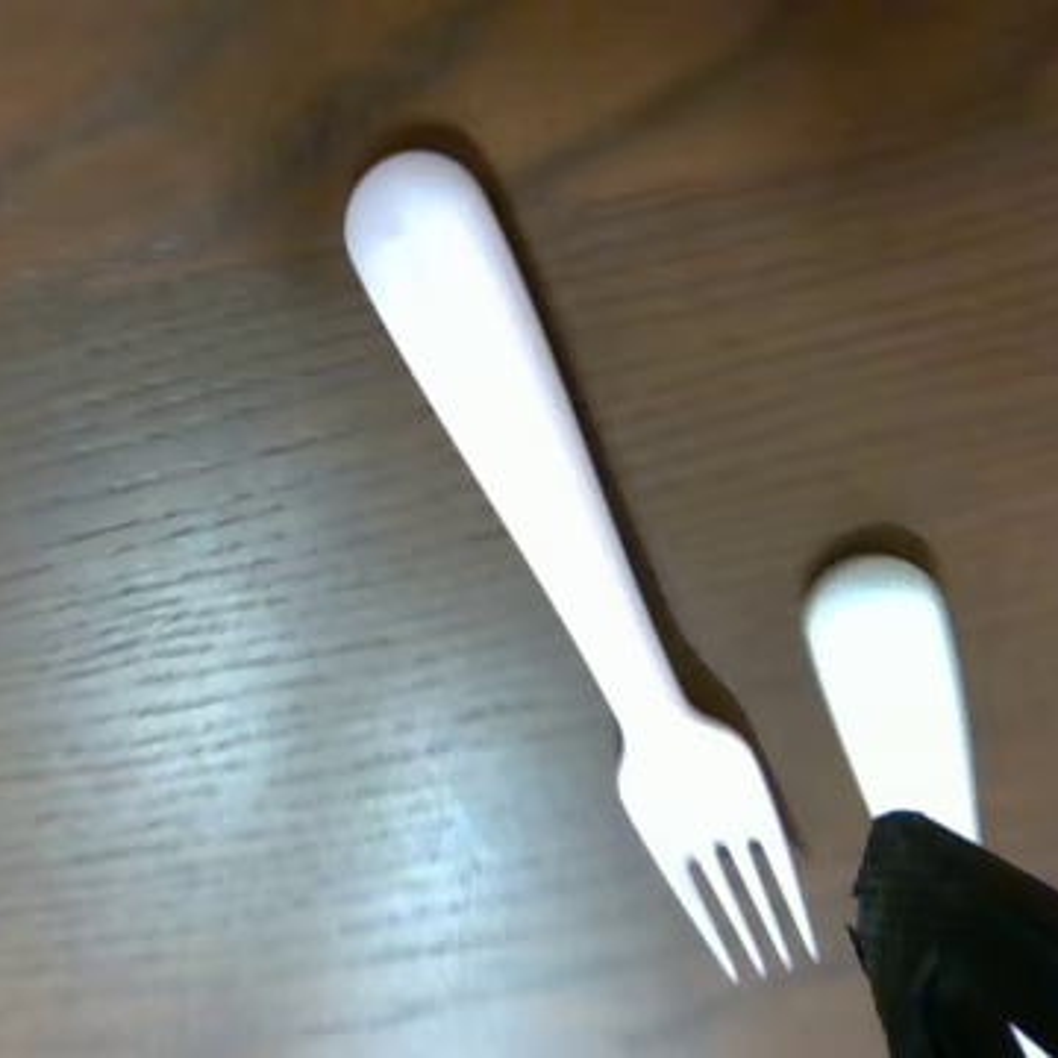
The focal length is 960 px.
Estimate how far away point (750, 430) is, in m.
0.16
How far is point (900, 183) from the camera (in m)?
0.14
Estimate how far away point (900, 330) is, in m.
0.15
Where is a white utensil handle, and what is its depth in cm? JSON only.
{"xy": [427, 248], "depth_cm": 14.5}
